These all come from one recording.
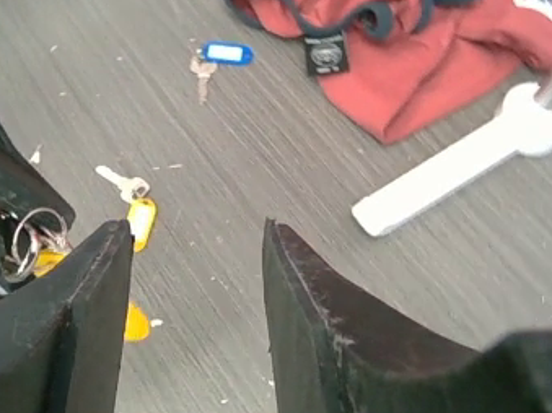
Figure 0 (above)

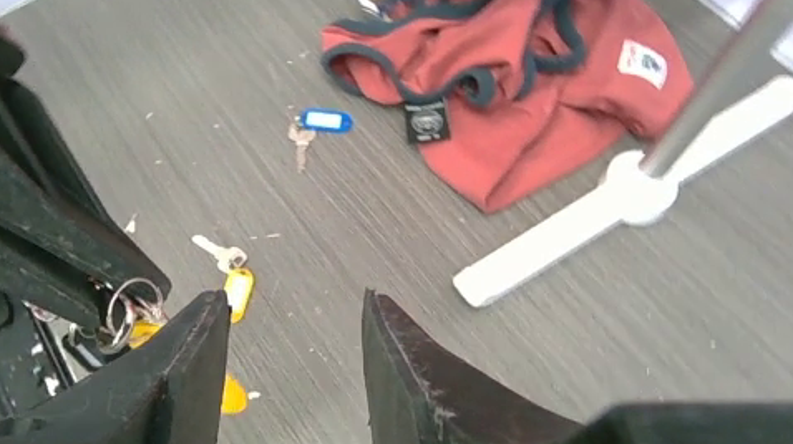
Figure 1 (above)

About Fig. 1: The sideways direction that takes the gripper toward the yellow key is left.
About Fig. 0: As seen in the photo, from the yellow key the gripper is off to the right.
